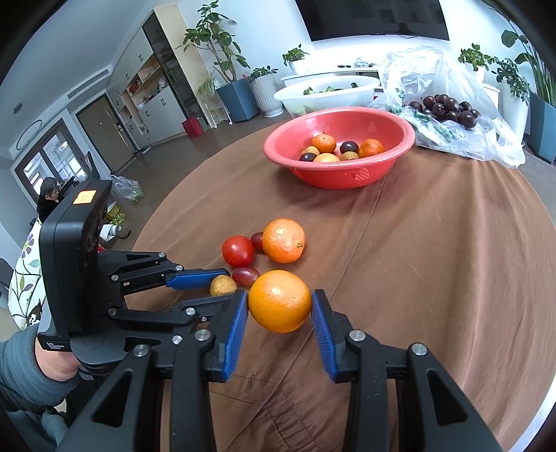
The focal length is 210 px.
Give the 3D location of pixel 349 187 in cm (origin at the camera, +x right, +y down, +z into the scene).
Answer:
(7.9, -6.1, 22.6)

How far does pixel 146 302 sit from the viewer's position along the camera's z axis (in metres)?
0.221

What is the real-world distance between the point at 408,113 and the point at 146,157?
432.8 cm

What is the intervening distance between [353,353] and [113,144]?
5838mm

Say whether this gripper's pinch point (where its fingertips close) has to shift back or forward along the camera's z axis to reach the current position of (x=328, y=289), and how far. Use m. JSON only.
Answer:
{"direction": "forward", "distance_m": 0.039}

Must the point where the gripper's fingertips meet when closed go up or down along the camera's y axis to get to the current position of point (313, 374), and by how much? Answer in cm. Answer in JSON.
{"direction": "down", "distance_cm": 5.6}

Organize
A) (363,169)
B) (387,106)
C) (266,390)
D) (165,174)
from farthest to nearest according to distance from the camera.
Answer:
(165,174), (387,106), (363,169), (266,390)

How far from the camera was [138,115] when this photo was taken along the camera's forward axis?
339.3 centimetres

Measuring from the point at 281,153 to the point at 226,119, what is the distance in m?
2.905

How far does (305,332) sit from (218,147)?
7.063 feet

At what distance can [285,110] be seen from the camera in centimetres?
210.2

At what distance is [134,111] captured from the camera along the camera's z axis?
10.844ft

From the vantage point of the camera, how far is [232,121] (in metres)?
2.391

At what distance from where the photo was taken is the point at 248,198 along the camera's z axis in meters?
0.288

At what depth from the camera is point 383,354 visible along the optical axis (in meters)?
0.063

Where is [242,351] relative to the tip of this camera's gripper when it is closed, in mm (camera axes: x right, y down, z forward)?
(-31, 52, 25)

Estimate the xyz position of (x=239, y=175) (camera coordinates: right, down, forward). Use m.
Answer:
(-0.066, -0.112, 0.343)

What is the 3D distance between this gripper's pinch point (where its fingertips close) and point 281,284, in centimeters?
2.0

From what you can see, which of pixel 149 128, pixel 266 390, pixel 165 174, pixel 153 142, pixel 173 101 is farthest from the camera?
pixel 153 142

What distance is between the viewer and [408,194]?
204 mm

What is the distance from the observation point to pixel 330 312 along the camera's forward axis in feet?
0.312

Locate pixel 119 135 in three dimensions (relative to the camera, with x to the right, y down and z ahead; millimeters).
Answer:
(-3940, -2634, 3673)

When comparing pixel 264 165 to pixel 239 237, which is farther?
pixel 264 165

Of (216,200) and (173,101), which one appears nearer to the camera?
(216,200)

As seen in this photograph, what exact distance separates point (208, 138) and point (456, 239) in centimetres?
273.9

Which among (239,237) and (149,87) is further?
(149,87)

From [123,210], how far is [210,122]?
1696mm
